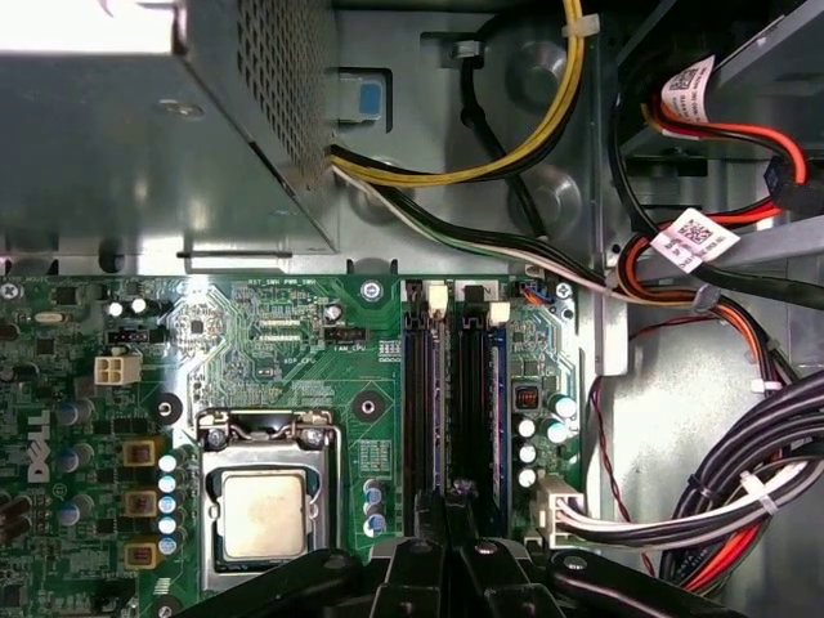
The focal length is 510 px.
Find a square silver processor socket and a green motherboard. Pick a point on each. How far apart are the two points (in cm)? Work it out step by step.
Square silver processor socket: at (264, 501), depth ~ 18.4 cm
Green motherboard: at (175, 406), depth ~ 18.9 cm
Gap across the image ~ 4.8 cm
Depth gap = 18.9 - 18.4 = 0.5 cm
Straight-line distance = sqrt(gap across the image**2 + depth gap**2) = sqrt(4.8**2 + 0.5**2) = 4.8 cm
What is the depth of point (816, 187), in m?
0.12
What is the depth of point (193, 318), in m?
0.19
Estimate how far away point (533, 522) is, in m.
0.18
